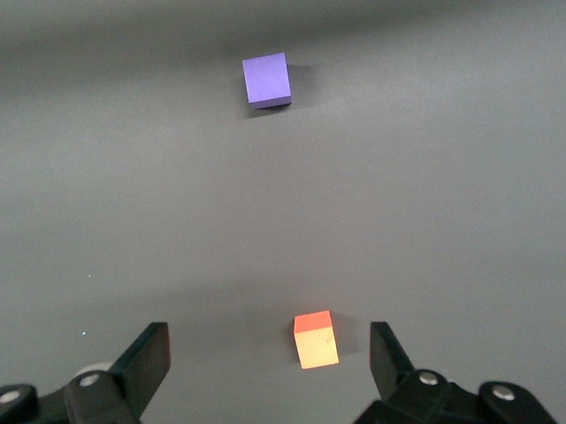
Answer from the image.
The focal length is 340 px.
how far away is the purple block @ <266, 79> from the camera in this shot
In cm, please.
49.4 cm
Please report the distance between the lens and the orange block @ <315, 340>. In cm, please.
54.2 cm
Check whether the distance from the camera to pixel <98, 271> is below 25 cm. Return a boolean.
false
